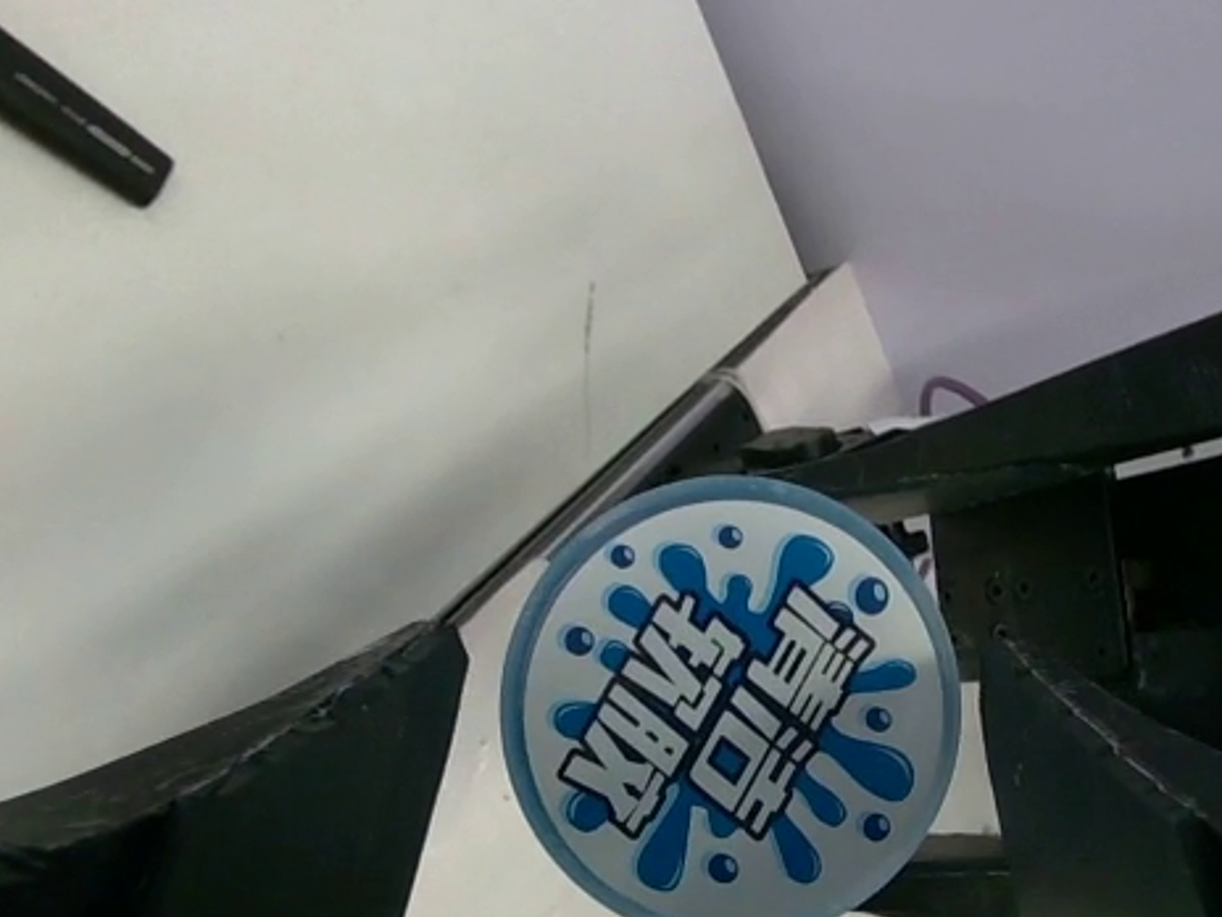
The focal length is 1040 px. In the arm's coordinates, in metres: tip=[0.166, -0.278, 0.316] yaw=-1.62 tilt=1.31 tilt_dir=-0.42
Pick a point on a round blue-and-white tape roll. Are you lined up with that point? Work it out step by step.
Round blue-and-white tape roll: pixel (730, 710)
Going straight down, the gripper lands at: (713, 652)
Gap right in the image ≈ -0.002 m
Gap up in the image ≈ -0.009 m
Image right, in the arm's axes = (cos(yaw), sin(yaw)) = (cos(-1.62), sin(-1.62)) = (-0.049, -0.999)
Image up, in the arm's axes = (-sin(yaw), cos(yaw)) = (0.999, -0.049)
Move = gap right · image right + gap up · image up = -0.002 · (-0.049, -0.999) + (-0.009) · (0.999, -0.049) = (-0.009, 0.002) m
New position = tip + move = (0.166, -0.278) + (-0.009, 0.002) = (0.157, -0.276) m
Distance to move = √((-0.009)² + 0.002²) = 0.009 m
Lined up (within 0.02 m)? 0.009 < 0.02, so yes
